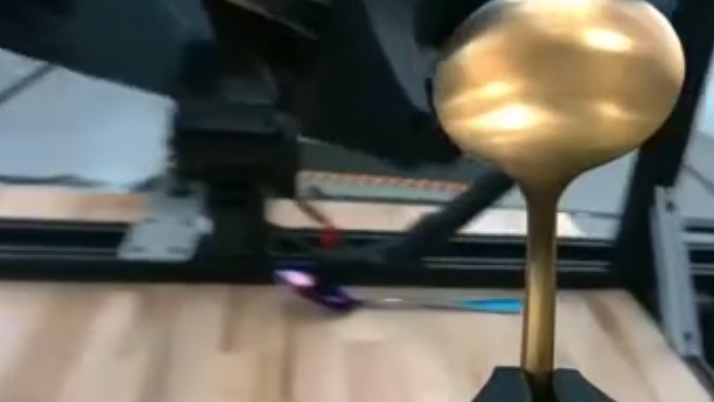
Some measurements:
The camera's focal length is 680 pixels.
Of the held gold spoon at (557,66) and the spot at (519,222), the camera is farther from the spot at (519,222).
The spot at (588,112) has a depth from the camera of 98 mm.
The vector from the spot at (276,146) to the held gold spoon at (557,66) has a length of 451 mm.
Taking the spot at (599,363) as the reference, the spot at (708,198) is farther away by 2528 mm.
The camera sees the spot at (276,146) at a depth of 542 mm.
The depth of the spot at (247,156) is 542 mm.
The z-distance from the camera to the spot at (95,228) is 623 mm.
